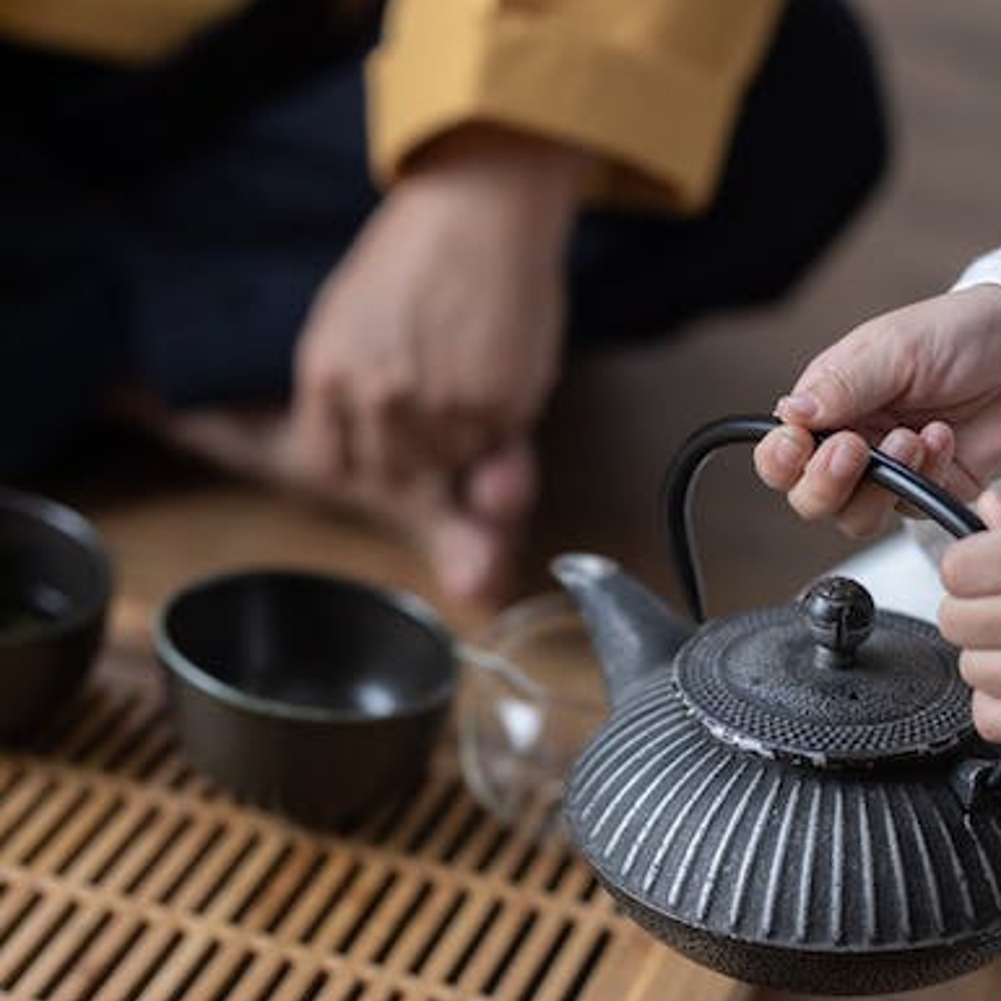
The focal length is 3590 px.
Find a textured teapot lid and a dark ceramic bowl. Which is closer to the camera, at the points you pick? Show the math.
Textured teapot lid: pixel (828, 679), depth: about 99.6 cm
Dark ceramic bowl: pixel (305, 687), depth: about 128.1 cm
Compare the depths: 99.6 < 128.1
Answer: textured teapot lid
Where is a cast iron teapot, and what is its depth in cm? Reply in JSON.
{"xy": [815, 778], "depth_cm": 98.7}
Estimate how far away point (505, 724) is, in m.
1.28
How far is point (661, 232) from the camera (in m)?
1.53
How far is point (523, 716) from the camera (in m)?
1.28
